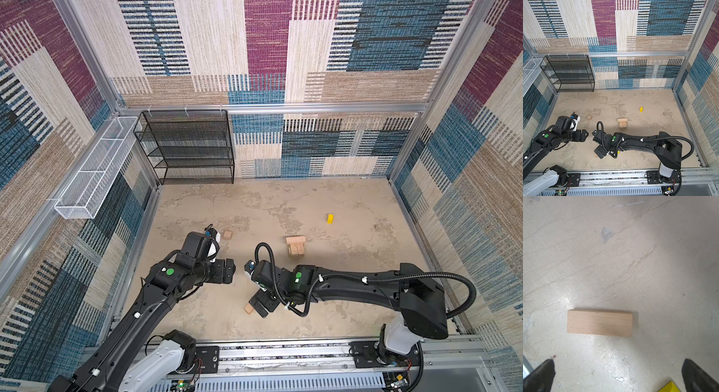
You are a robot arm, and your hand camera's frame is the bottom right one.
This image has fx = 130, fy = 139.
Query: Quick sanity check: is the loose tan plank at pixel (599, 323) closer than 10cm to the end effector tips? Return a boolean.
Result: true
